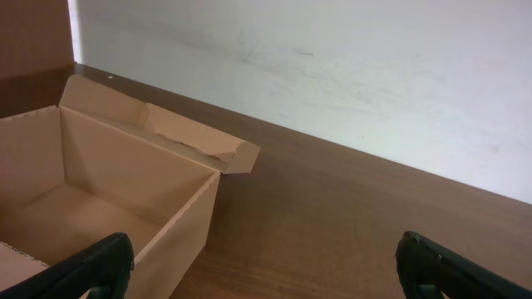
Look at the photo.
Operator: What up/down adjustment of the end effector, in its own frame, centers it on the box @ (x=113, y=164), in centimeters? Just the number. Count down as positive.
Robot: 6.7
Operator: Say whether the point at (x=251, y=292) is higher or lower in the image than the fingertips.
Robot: lower
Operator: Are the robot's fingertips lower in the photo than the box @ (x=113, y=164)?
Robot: yes
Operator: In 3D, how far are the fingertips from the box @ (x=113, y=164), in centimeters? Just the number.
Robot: 25.1
